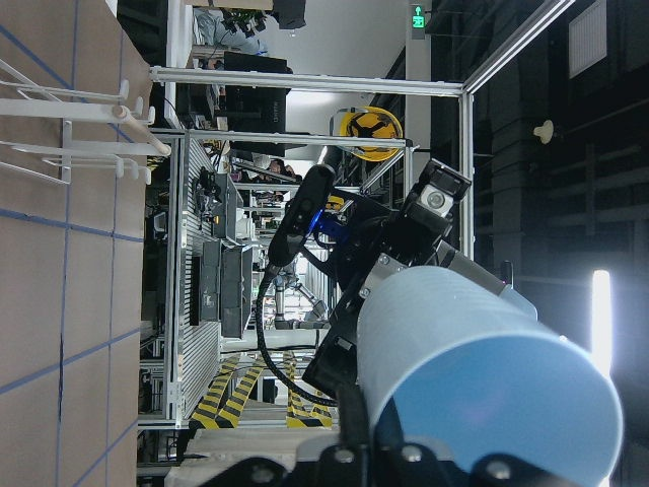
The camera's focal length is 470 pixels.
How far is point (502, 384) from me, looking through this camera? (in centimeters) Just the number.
19.0
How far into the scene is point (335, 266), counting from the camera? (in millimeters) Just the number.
329
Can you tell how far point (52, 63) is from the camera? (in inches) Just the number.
29.3
